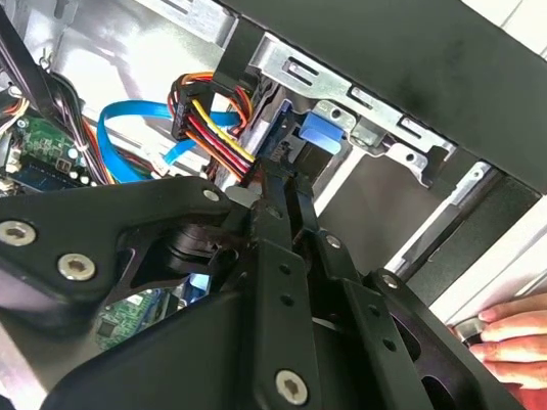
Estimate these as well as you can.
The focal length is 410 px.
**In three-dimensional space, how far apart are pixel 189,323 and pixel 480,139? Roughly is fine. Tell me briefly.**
The distance from pixel 189,323 to pixel 480,139 is 0.12 m.

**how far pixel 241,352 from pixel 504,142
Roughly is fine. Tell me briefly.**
distance from pixel 241,352 to pixel 504,142 is roughly 0.13 m

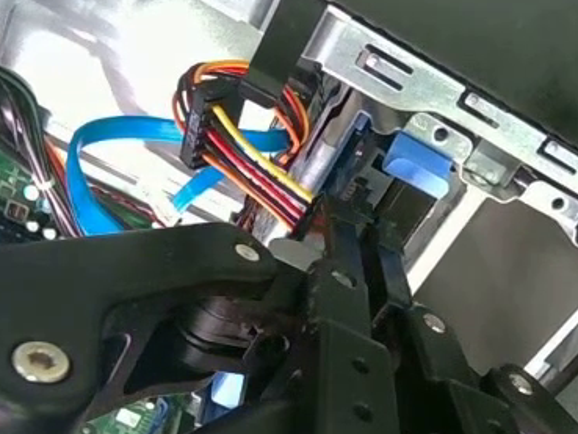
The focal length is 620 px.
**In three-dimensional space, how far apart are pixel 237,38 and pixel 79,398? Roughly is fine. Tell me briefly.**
The distance from pixel 237,38 to pixel 79,398 is 0.25 m.

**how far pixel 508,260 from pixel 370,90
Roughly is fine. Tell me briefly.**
distance from pixel 508,260 to pixel 370,90 is roughly 0.14 m

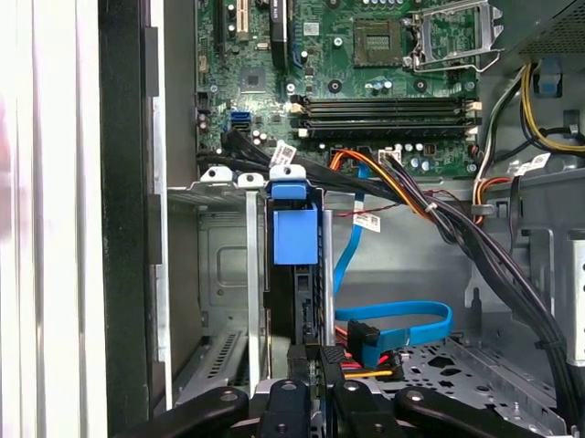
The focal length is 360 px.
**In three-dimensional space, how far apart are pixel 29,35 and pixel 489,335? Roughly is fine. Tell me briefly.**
The distance from pixel 29,35 to pixel 489,335 is 0.50 m.

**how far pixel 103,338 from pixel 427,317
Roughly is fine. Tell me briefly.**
distance from pixel 103,338 to pixel 427,317 is roughly 0.28 m

